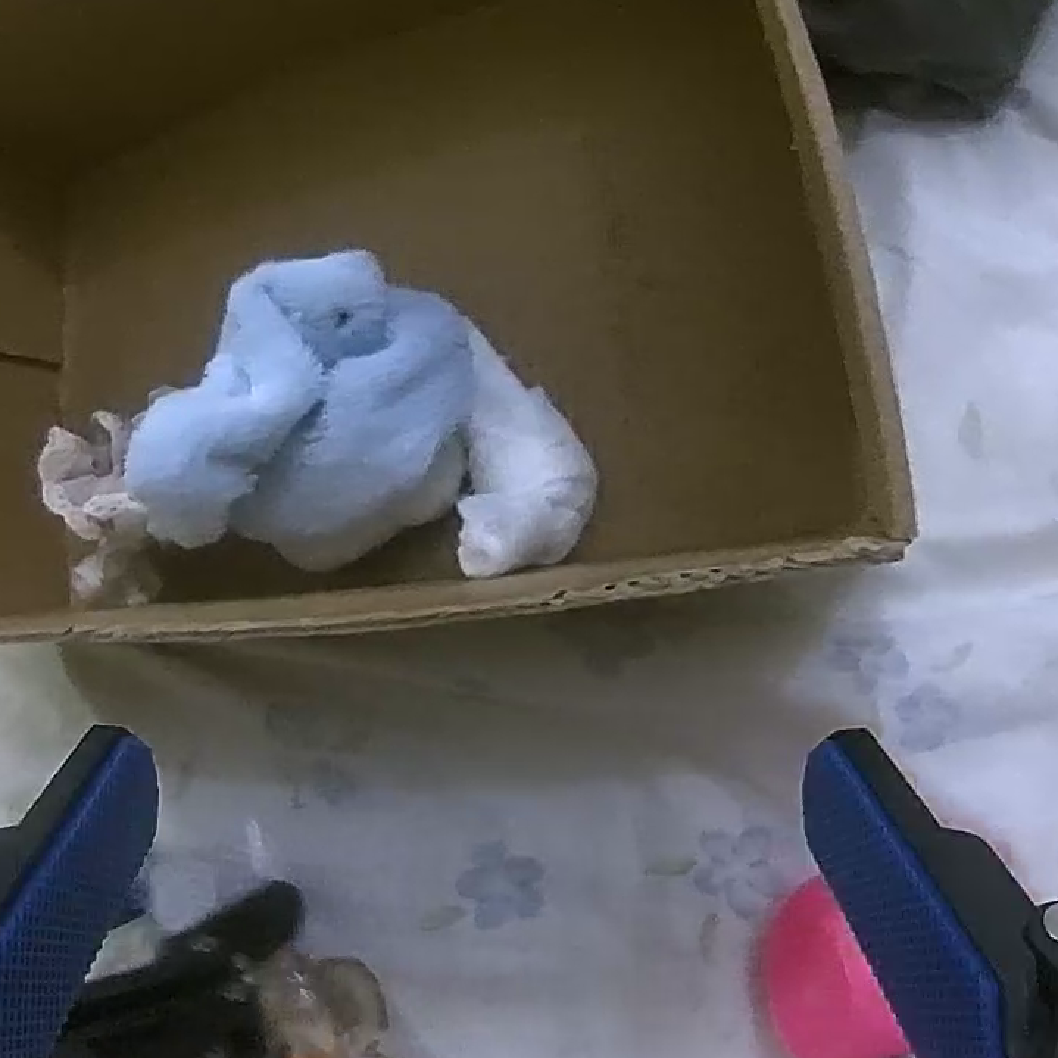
Operator: Which lateral direction should the fluffy light blue soft toy seen at (317, 436) be displaced in so that it is horizontally centred in the frame, the camera remaining stationary?
Robot: Right
Operator: Suppose the fingers open to 6 inches. Is the fluffy light blue soft toy seen at (317, 436) narrow enough to slip between them?
Robot: Yes
